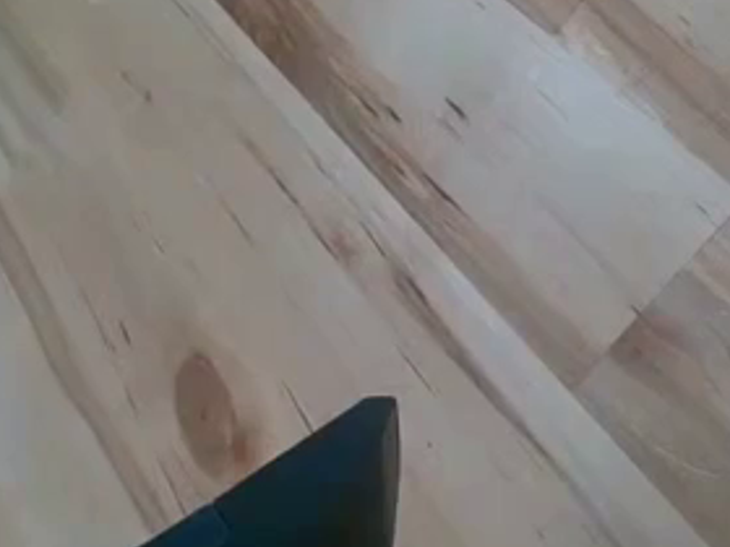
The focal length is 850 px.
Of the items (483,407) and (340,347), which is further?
(340,347)

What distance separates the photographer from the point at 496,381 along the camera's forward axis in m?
0.149

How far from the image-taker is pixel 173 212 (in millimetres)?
210

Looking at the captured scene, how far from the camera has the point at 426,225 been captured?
6.47 inches

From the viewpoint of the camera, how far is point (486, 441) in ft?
0.486

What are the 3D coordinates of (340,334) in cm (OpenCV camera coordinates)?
(-0.4, 1.2, 17.2)

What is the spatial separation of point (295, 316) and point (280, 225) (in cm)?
2.1

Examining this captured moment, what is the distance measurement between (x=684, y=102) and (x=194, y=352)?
0.119 metres

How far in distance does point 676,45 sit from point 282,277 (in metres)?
0.092

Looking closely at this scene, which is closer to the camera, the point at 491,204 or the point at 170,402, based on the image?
the point at 491,204

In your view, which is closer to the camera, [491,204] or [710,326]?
[710,326]

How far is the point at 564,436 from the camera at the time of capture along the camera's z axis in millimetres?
139

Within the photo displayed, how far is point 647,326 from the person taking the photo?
13.4cm

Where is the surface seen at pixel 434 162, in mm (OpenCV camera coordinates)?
(14, -22, 166)

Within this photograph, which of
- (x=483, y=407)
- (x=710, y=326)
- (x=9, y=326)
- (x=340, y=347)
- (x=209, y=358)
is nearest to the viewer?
(x=710, y=326)

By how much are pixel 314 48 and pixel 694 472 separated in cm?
12.1

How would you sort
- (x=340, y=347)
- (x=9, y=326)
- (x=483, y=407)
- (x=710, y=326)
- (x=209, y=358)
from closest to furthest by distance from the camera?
(x=710, y=326)
(x=483, y=407)
(x=340, y=347)
(x=209, y=358)
(x=9, y=326)

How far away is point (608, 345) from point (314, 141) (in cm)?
8.1

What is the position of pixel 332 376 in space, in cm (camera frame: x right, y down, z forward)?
(-0.6, 2.1, 17.2)

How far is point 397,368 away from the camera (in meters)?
0.162

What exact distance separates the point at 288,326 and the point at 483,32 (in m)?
0.072

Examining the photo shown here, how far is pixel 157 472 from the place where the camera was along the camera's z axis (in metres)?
0.197

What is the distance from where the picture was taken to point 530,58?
0.513 ft
